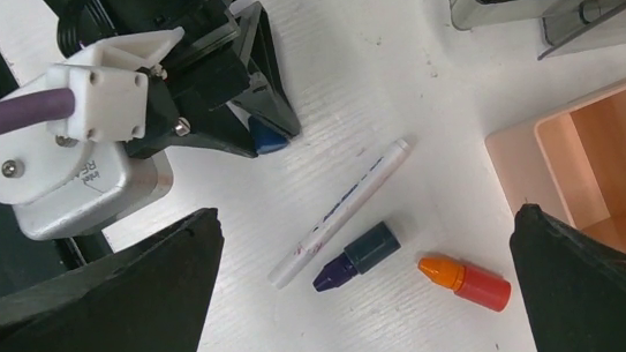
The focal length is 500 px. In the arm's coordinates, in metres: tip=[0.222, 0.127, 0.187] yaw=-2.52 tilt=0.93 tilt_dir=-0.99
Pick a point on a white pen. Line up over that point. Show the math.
White pen: pixel (357, 195)
Spot straight below the gripper: (355, 201)
Gap right in the image ≈ 0.002 m
Gap up in the image ≈ 0.004 m
Image right, in the arm's axes = (cos(yaw), sin(yaw)) = (cos(-2.52), sin(-2.52)) = (-0.813, -0.582)
Image up, in the arm's axes = (-sin(yaw), cos(yaw)) = (0.582, -0.813)
Move = gap right * image right + gap up * image up = 0.002 * (-0.813, -0.582) + 0.004 * (0.582, -0.813) = (0.001, -0.004) m
New position = tip + move = (0.222, 0.127) + (0.001, -0.004) = (0.223, 0.123) m
Distance to move = sqrt(0.001^2 + (-0.004)^2) = 0.004 m
Already lined up (within 0.02 m)? 0.004 < 0.02, so yes
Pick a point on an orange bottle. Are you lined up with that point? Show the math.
Orange bottle: pixel (476, 285)
Spot straight below the gripper: (355, 201)
Gap right in the image ≈ 0.075 m
Gap up in the image ≈ -0.052 m
Image right, in the arm's axes = (cos(yaw), sin(yaw)) = (cos(-2.52), sin(-2.52)) = (-0.813, -0.582)
Image up, in the arm's axes = (-sin(yaw), cos(yaw)) = (0.582, -0.813)
Move = gap right * image right + gap up * image up = 0.075 * (-0.813, -0.582) + (-0.052) * (0.582, -0.813) = (-0.091, -0.001) m
New position = tip + move = (0.222, 0.127) + (-0.091, -0.001) = (0.131, 0.126) m
Distance to move = sqrt((-0.091)^2 + (-0.001)^2) = 0.091 m
Lined up (within 0.02 m)? 0.091 >= 0.02, so no
